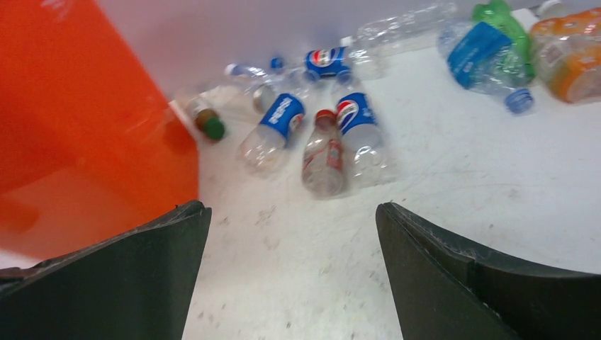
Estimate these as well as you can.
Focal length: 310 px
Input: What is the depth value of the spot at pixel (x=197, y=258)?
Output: The spot at pixel (x=197, y=258) sits about 0.136 meters away.
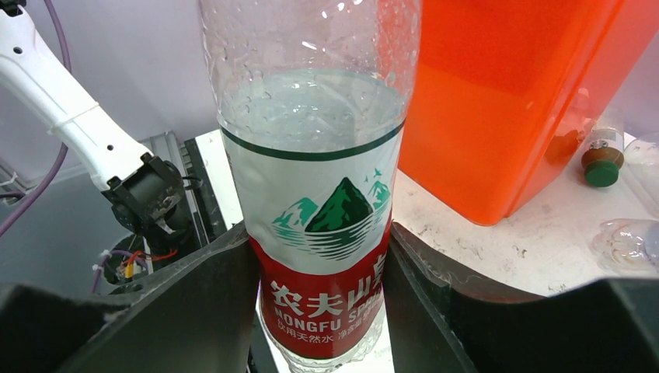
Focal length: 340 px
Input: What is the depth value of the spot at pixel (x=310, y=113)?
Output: The spot at pixel (x=310, y=113) sits about 0.076 meters away.
